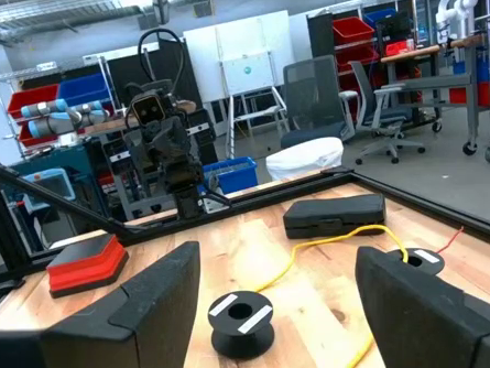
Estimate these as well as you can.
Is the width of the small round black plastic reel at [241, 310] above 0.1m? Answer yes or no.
No.
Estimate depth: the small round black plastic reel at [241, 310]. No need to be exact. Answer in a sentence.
The depth of the small round black plastic reel at [241, 310] is 38cm.
